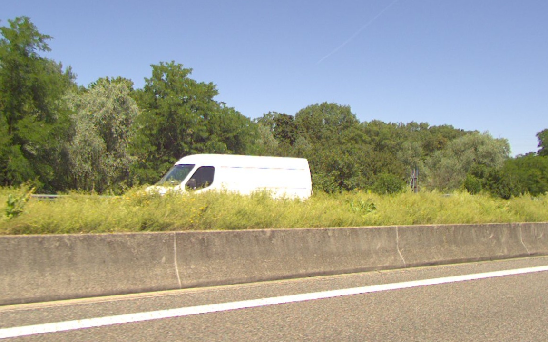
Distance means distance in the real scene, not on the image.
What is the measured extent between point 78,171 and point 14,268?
3294 centimetres

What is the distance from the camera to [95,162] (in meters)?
37.7

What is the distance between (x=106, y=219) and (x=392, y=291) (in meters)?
4.42

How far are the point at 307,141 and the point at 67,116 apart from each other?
4936 cm

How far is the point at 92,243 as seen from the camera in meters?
6.28

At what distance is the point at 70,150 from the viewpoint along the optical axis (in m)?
37.5

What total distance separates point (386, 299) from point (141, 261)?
351 centimetres

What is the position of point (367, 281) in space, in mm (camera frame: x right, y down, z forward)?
(1484, 1718, 7735)

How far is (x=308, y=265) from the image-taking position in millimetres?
8486

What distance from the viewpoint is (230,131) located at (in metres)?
35.1

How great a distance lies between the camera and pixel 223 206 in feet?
27.5

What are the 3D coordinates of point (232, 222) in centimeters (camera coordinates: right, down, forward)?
(-70, 83, 788)

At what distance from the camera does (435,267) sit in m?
9.43

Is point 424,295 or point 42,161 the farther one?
point 42,161

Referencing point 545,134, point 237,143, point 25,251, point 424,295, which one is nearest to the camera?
point 25,251

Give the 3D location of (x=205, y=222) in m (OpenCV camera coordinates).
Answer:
(-1.19, 0.85, 7.98)

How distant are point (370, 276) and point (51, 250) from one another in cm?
522

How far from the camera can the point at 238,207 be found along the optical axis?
8.45 meters

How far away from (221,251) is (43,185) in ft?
98.8

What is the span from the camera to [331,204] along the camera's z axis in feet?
36.5

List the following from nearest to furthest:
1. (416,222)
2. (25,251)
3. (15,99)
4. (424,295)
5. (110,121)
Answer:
1. (25,251)
2. (424,295)
3. (416,222)
4. (15,99)
5. (110,121)

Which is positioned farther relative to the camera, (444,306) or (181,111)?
(181,111)

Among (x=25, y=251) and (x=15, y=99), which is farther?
(x=15, y=99)
